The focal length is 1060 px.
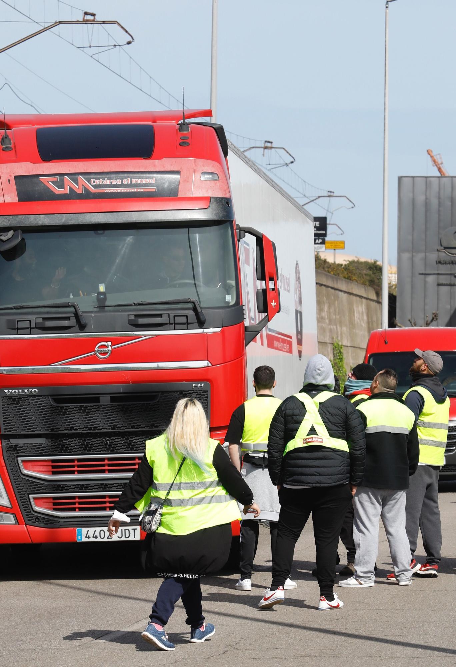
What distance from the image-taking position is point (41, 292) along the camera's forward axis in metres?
8.58

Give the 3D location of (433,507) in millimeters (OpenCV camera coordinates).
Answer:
(1766, 1499, 9086)

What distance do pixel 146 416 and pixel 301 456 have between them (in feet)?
5.33

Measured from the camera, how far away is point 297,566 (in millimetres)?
9539

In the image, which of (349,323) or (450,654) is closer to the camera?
(450,654)

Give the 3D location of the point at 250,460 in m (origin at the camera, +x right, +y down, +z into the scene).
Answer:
(0.18, 1.04, 8.66)

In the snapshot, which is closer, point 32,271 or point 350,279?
point 32,271

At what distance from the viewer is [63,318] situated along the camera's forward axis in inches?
331

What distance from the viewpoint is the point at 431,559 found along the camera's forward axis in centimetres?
889

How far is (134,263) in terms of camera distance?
8688 mm

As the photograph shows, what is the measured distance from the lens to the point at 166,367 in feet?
27.7

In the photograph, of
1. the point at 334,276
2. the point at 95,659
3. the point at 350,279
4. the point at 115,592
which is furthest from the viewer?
the point at 350,279

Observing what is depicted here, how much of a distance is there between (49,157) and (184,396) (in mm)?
2398

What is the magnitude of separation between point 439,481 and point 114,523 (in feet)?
35.4

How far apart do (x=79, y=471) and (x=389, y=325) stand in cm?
3685

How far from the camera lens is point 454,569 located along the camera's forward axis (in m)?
9.20

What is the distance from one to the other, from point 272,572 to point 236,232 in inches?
121

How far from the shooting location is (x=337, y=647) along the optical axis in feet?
20.4

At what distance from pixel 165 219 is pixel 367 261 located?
203 feet

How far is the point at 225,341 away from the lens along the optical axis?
8.54m

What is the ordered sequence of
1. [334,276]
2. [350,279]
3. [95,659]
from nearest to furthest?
[95,659], [334,276], [350,279]

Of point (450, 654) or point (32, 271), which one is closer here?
point (450, 654)

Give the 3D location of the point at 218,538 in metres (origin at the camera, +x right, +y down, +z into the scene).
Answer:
(-0.06, 1.20, 6.20)
